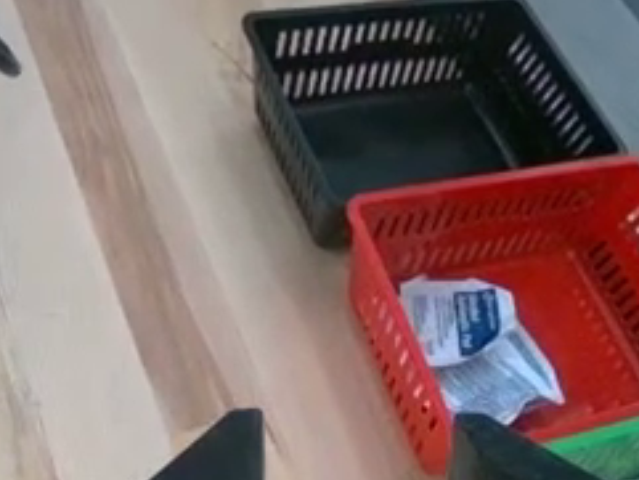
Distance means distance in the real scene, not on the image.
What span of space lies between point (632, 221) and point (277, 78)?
174 mm

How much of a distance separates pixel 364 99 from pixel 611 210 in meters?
0.135

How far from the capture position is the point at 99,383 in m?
0.331

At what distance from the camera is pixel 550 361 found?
1.271 ft

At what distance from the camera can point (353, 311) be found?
38.2cm

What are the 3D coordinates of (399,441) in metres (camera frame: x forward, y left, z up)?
(0.350, -0.032, -0.083)

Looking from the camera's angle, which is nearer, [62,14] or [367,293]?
[367,293]

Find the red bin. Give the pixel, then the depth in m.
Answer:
(555, 308), 0.407 m

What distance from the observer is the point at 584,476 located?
0.282 feet

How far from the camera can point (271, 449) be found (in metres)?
0.334

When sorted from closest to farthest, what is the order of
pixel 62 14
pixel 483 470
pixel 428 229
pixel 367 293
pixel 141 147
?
pixel 483 470, pixel 367 293, pixel 428 229, pixel 141 147, pixel 62 14

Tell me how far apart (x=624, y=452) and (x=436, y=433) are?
7.5 cm

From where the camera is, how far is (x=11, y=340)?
0.332 metres

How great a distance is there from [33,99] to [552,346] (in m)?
0.267

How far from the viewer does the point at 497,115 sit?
469 millimetres

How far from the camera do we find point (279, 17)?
1.314 ft

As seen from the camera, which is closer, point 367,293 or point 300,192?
point 367,293

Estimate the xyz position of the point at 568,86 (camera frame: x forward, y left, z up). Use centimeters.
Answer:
(42.8, -12.0, 7.4)
